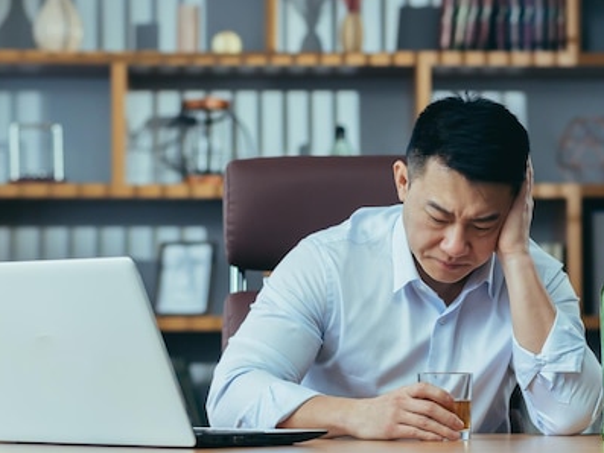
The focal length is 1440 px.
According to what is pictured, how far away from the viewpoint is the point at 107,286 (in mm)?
1319

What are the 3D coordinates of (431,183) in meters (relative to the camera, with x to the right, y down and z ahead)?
(0.17, -0.06, 1.91)

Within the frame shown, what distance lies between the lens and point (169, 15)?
415 cm

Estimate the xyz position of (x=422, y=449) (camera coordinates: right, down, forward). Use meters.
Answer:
(0.11, 0.21, 1.35)

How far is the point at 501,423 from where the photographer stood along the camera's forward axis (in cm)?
207

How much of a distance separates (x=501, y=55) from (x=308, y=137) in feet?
1.99

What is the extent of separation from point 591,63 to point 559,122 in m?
0.30

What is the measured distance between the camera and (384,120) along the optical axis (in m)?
4.11

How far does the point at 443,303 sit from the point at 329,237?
0.19 metres

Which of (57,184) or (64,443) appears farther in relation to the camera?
(57,184)

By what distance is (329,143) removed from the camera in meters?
4.10

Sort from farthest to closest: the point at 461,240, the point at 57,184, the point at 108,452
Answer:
the point at 57,184 > the point at 461,240 > the point at 108,452

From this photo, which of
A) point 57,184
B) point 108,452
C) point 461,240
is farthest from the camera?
point 57,184

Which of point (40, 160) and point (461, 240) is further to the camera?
point (40, 160)

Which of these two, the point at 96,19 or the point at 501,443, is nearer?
the point at 501,443

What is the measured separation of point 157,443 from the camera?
1.35 meters

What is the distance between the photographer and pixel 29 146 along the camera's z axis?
161 inches

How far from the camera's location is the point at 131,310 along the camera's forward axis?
51.5 inches

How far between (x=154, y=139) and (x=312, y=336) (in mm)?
2196

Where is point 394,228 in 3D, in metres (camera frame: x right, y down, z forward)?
(0.13, 0.00, 2.07)

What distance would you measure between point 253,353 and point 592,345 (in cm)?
225

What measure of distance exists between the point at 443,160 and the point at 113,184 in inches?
83.6

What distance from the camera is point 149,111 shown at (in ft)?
13.5
